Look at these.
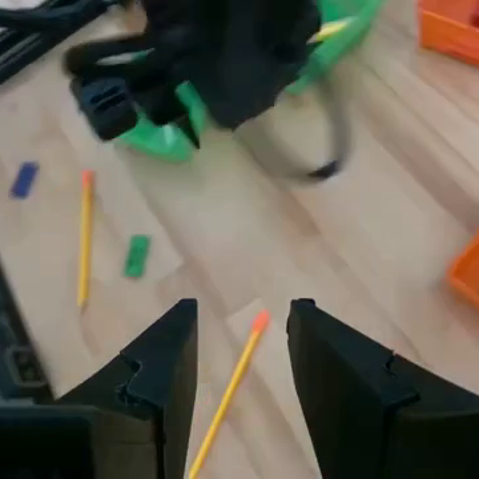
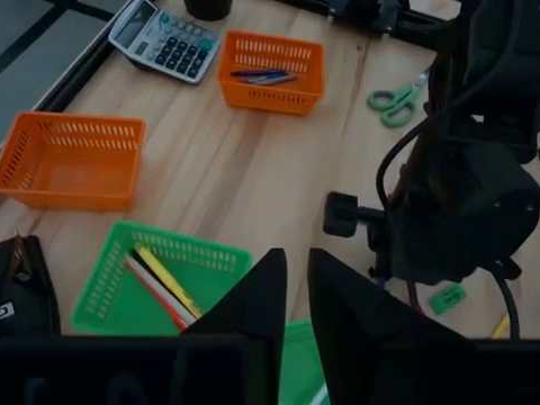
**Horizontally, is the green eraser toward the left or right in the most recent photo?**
Right.

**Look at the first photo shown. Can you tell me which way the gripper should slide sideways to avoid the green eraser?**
Right.

